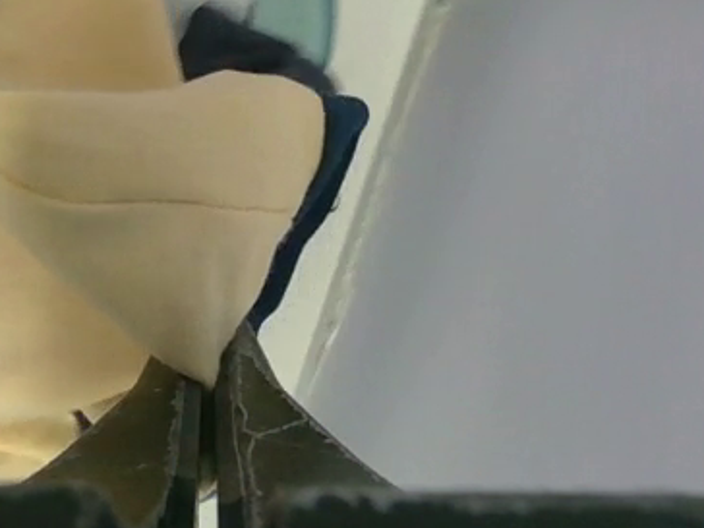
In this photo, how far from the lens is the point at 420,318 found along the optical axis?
0.530 metres

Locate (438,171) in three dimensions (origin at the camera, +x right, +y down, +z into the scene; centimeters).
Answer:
(5.3, -6.0, 55.1)

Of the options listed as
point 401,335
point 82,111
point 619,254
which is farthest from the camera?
point 401,335

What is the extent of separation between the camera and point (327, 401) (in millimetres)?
567

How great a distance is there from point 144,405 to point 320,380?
0.480 m

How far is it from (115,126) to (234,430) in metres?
0.053

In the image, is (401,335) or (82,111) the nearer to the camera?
(82,111)

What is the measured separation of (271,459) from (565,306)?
39.7cm

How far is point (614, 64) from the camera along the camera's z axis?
0.481m

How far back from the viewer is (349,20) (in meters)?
0.513

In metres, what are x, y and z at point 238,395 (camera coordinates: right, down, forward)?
(-0.014, 0.016, 0.103)

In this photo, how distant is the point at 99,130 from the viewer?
0.120 m

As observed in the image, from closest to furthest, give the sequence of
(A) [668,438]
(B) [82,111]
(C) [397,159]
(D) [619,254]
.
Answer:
(B) [82,111]
(A) [668,438]
(D) [619,254]
(C) [397,159]

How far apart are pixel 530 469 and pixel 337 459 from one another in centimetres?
38.6

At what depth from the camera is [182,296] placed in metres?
0.122

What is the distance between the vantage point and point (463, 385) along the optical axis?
0.497 metres

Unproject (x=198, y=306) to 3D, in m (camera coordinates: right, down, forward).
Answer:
(-0.023, 0.006, 0.123)

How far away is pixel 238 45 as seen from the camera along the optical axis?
0.320 meters

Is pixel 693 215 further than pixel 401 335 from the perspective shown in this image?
No

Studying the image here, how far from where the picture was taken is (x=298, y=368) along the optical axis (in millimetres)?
538

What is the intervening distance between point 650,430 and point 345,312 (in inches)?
8.38

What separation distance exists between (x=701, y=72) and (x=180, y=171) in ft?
1.264

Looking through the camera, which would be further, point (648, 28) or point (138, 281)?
point (648, 28)
